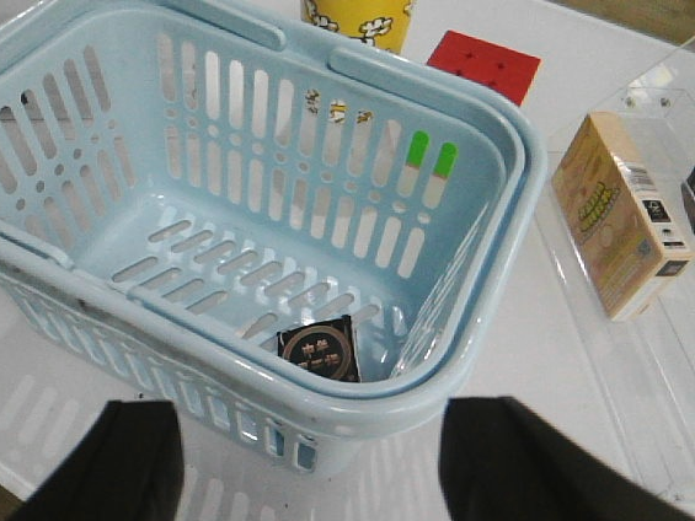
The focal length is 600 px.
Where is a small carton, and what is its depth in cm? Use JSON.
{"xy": [634, 246], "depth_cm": 44.8}
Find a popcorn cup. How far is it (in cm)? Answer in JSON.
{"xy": [379, 23], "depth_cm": 51.1}
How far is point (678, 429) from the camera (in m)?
0.44
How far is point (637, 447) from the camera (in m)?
0.43
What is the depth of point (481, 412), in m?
0.10
